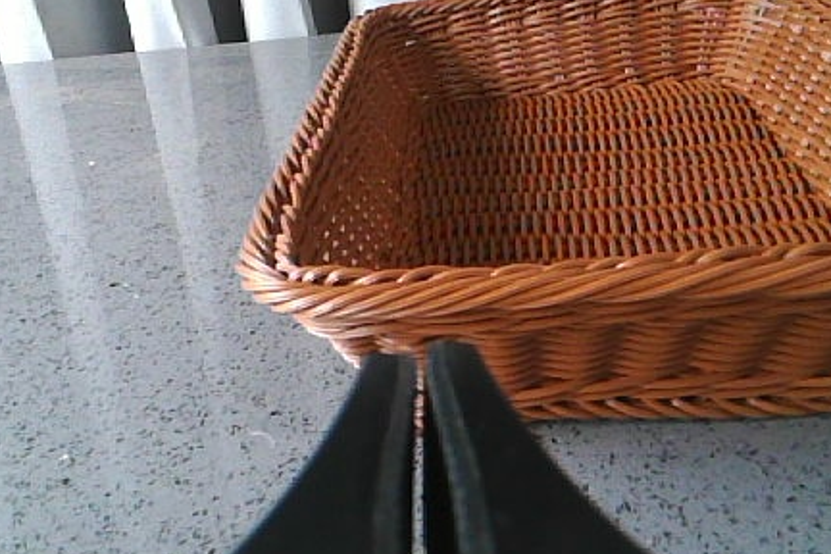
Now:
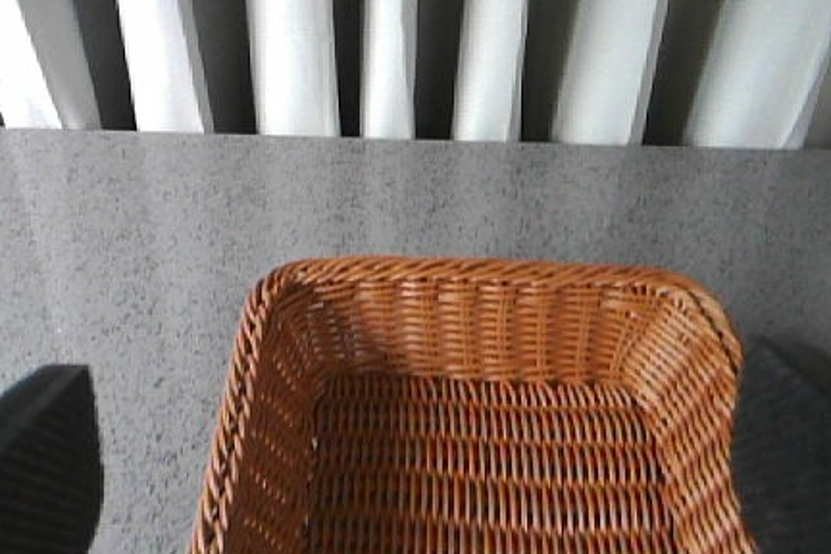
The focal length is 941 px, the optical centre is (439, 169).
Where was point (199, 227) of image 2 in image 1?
[307, 75]
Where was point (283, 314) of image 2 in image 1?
[381, 39]
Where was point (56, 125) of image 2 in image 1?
[181, 45]
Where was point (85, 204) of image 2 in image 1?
[208, 76]
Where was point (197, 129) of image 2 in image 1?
[301, 33]
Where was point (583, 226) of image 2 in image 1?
hidden
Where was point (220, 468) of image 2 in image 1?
[333, 81]
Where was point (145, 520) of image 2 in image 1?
hidden
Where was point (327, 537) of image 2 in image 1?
[439, 174]
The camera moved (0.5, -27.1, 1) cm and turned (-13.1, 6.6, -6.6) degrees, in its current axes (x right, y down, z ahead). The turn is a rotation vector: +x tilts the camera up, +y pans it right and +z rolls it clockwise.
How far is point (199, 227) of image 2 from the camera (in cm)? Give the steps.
Match in image 1: (307, 75)
Lens distortion: small
Corrected for the turn = (307, 75) rotated by (13.1, -6.6, 6.6) degrees = (209, -179)
Disparity in y = -179 - 227 = -406 px
Pixels from centre = -179 - 169 = -348 px
Depth = (focal length · move down - pixels from centre · move ahead) / disparity = (941 · (-27.1) - (-348) · 1) / (-406) = (-25501.1 - (-348)) / (-406) = -25153.1 / (-406) = 62.0 cm
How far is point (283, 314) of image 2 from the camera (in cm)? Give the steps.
Match in image 1: (381, 39)
Lens distortion: small
Corrected for the turn = (381, 39) rotated by (13.1, -6.6, 6.6) degrees = (293, -208)
Disparity in y = -208 - 314 = -522 px
Pixels from centre = -208 - 169 = -377 px
Depth = (focal length · move down - pixels from centre · move ahead) / disparity = (941 · (-27.1) - (-377) · 1) / (-522) = (-25501.1 - (-377)) / (-522) = -25124.1 / (-522) = 48.1 cm
